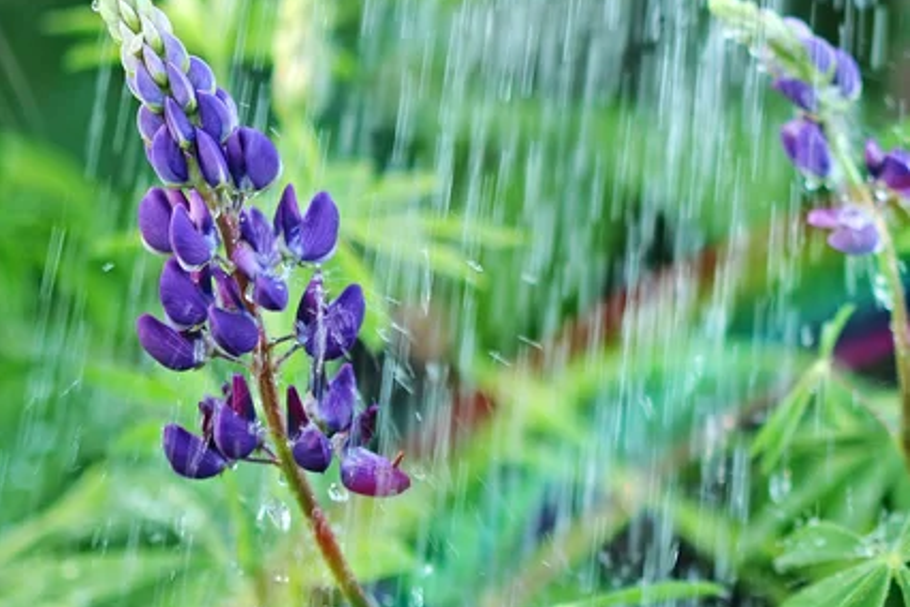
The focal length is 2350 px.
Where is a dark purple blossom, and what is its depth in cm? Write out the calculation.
Pixel: (308, 227)
Edges: (289, 184), (323, 261)
Span in pixels = √((323 − 289)² + (261 − 184)²) = 84 px
Real span ≈ 1.9 cm
Distance = focal length × real span ÷ span in pixels = 2350 × 1.9 ÷ 84 = 53.2 cm
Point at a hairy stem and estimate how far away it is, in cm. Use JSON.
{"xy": [310, 499], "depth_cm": 50.6}
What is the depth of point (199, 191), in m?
0.512
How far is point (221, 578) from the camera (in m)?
0.637
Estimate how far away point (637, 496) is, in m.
0.721
